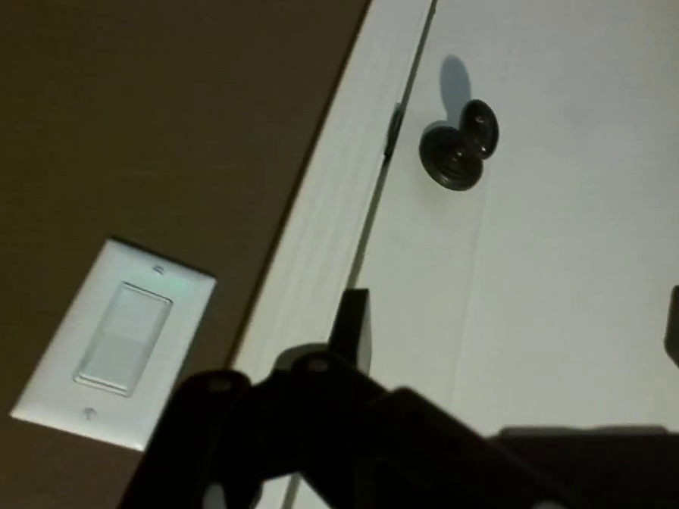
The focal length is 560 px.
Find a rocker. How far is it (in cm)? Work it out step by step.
Position in the image: (123, 339)
Endpoints: (101, 387), (146, 291)
Apparent span = √((146 − 101)² + (387 − 291)²) = 106 px
Real span ≈ 6.4 cm
Depth = focal length × real span / apparent span = 560 × 6.4 / 106 = 33.8 cm
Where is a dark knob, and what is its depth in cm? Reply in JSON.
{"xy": [457, 146], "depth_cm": 52.6}
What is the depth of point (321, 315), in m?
0.42
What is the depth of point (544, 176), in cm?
60.0
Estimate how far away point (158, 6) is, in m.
0.46
